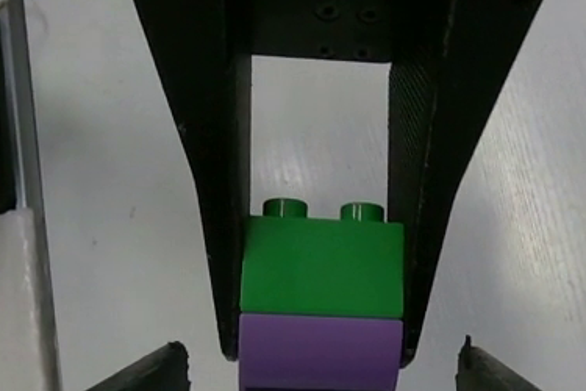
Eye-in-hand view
To get the chunky green lego near (307, 266) to the position of the rounded green lego near (355, 211), move it in camera terms 0.010 meters to the right, 0.011 meters up and 0.006 meters forward.
In image terms, the vertical direction the purple lego near (300, 360) must move to reach the chunky green lego near (307, 266) is up.
